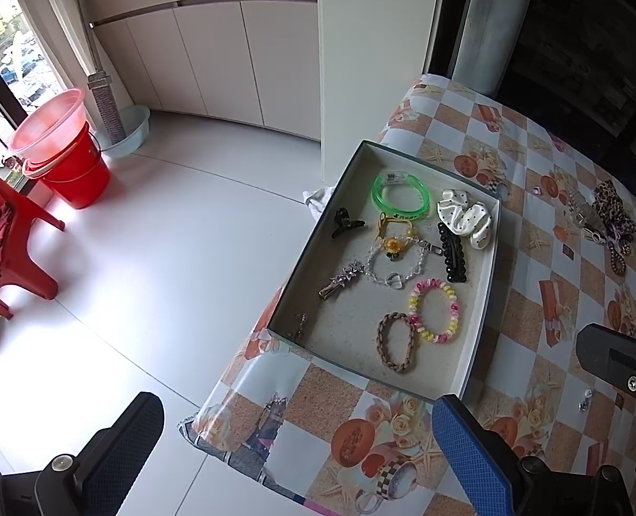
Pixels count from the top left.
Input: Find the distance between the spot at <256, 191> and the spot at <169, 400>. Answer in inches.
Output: Between the spot at <256, 191> and the spot at <169, 400>, the distance is 30.6 in.
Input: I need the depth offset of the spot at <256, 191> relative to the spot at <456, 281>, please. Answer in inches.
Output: Compared with the spot at <456, 281>, the spot at <256, 191> is farther from the lens by 31.1 in.
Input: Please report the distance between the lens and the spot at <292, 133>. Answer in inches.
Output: Seen from the camera, the spot at <292, 133> lies at a depth of 46.9 in.
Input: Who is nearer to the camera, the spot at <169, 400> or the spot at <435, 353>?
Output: Of the spot at <169, 400> and the spot at <435, 353>, nearest the camera position is the spot at <435, 353>.
